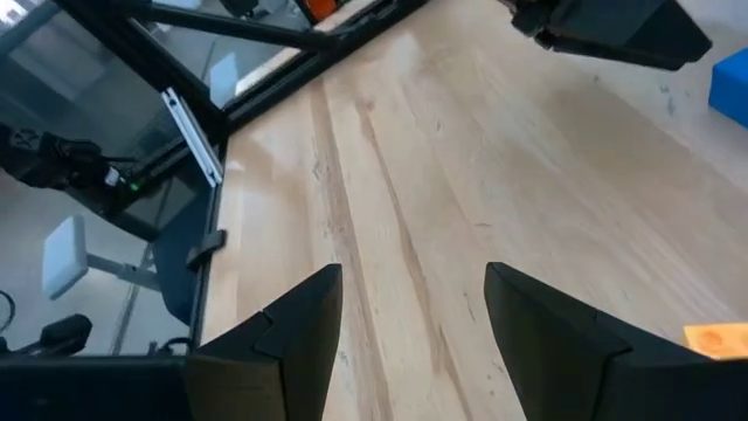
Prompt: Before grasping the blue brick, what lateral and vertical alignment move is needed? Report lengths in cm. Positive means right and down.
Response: (19.9, -4.3)

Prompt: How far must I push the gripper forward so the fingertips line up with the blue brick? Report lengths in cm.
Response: 13.8

